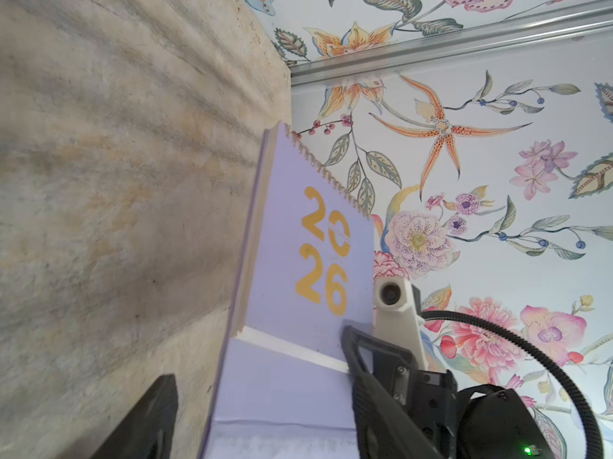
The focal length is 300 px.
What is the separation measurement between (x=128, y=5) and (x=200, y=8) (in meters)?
0.104

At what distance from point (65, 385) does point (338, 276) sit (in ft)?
0.600

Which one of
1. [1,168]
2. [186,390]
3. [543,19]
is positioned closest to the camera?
[1,168]

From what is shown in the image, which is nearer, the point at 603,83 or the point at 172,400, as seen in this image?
the point at 172,400

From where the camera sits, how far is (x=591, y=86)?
0.542 meters

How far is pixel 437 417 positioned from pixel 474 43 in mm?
557

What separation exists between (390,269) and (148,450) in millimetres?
586

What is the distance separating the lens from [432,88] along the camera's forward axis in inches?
23.28

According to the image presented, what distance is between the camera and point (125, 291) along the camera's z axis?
0.604 ft

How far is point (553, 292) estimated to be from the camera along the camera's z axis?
1.854 feet

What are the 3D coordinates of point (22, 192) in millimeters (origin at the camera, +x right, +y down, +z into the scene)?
(-135, -16, 125)

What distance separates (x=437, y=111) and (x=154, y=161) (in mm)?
542

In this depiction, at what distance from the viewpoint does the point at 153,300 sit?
0.690 feet

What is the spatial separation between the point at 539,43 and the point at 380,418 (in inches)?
26.76

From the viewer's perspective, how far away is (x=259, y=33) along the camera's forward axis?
41.9 cm

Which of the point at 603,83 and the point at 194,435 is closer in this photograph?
the point at 194,435

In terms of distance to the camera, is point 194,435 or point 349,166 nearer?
point 194,435

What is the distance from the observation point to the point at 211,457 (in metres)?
0.129

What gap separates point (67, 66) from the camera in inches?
5.74

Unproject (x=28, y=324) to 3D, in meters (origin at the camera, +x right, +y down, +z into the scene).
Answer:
(-0.133, 0.043, 0.128)

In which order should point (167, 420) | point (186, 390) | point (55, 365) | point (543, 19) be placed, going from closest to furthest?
point (167, 420) → point (55, 365) → point (186, 390) → point (543, 19)

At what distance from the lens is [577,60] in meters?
0.544

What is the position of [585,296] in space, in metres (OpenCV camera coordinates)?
(0.446, 0.102, 0.555)
